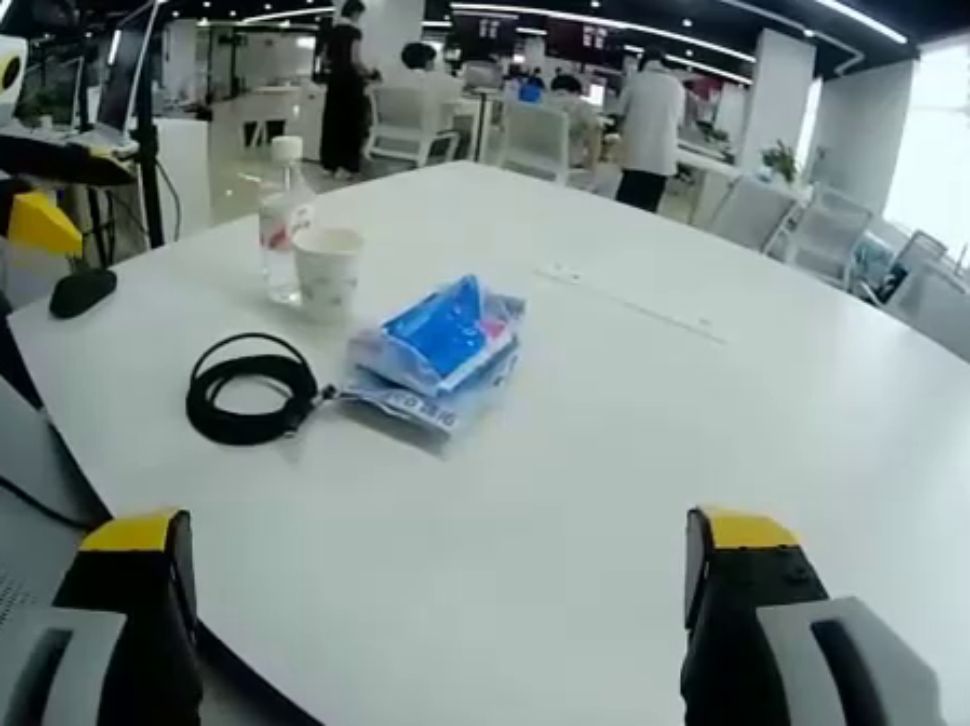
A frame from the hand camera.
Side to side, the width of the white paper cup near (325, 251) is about 0.057 metres.
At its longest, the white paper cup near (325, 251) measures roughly 0.096 metres.
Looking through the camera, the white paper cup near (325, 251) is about 0.445 metres away.
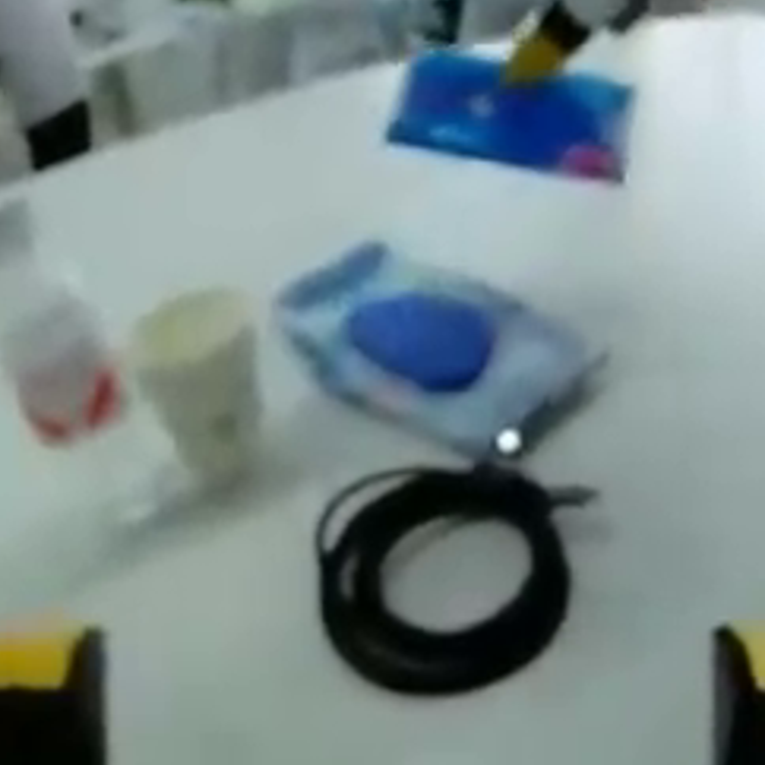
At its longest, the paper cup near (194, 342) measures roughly 0.099 metres.
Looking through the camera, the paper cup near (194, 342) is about 0.307 metres away.
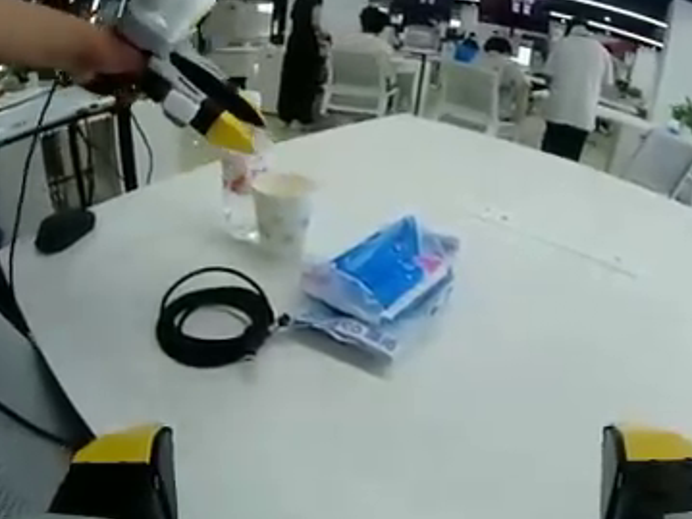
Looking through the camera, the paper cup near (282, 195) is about 0.415 metres away.
